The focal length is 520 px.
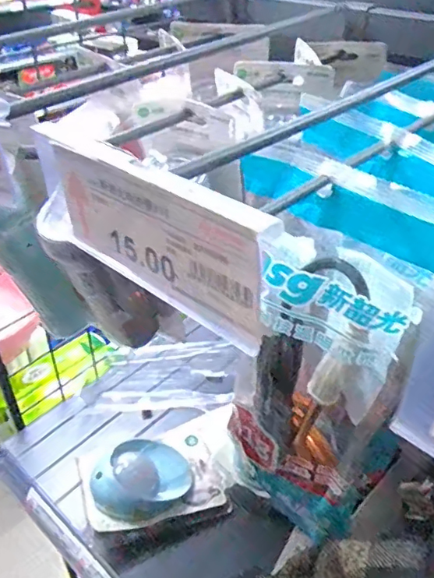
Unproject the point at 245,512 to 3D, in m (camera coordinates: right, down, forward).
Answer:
(0.029, 0.229, 0.544)

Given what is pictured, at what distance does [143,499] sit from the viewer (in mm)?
518

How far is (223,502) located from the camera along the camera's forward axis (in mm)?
539

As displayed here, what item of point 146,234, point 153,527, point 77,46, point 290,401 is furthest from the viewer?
point 153,527

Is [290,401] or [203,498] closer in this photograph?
[290,401]

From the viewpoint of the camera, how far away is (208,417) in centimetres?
62.7

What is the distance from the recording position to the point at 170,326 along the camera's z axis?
41.6 centimetres

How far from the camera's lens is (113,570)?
50.4cm

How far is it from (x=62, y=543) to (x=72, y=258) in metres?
0.359

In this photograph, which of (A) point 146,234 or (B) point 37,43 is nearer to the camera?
(A) point 146,234

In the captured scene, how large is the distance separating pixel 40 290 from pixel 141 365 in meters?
0.235

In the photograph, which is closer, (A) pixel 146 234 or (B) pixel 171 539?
(A) pixel 146 234

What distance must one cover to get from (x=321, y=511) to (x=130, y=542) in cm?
24.3

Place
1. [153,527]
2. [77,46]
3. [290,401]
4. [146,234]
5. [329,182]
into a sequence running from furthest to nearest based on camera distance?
1. [153,527]
2. [77,46]
3. [290,401]
4. [329,182]
5. [146,234]

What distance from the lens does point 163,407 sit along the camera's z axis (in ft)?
2.090

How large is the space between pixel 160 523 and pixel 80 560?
88 millimetres

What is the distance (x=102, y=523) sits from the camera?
0.504m

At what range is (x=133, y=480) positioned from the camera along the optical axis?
52.6cm

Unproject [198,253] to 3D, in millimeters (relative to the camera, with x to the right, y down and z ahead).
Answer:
(-5, -10, 149)

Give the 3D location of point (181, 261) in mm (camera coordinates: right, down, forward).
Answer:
(-10, -8, 156)

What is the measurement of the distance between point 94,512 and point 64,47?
43.2 cm

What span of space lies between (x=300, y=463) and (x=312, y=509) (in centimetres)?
3.6

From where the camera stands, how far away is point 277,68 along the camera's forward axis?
39.6 centimetres
